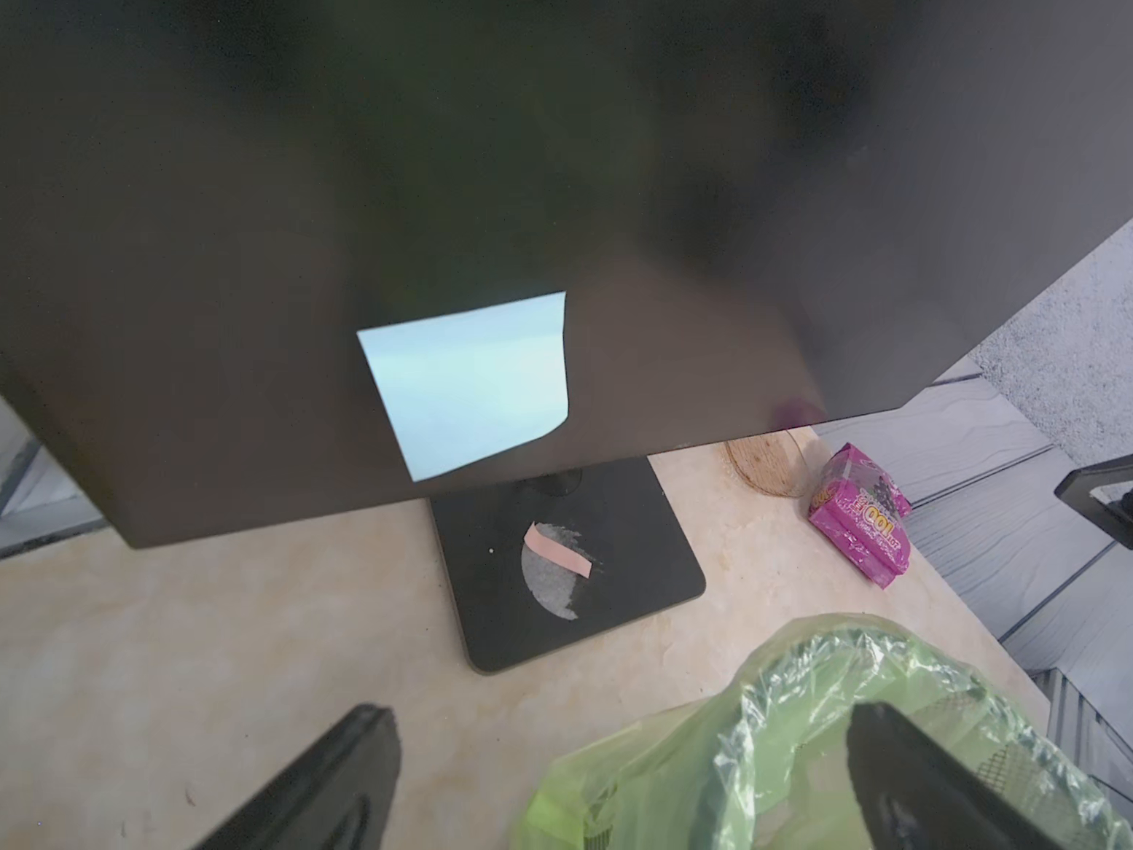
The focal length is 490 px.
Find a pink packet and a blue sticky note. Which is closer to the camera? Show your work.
Pink packet: pixel (860, 508), depth ≈ 63.5 cm
Blue sticky note: pixel (467, 371), depth ≈ 19.5 cm
Depths: 19.5 < 63.5
Closer to the camera: blue sticky note
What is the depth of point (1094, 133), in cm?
24.0
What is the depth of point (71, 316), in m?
0.12
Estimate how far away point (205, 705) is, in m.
0.30
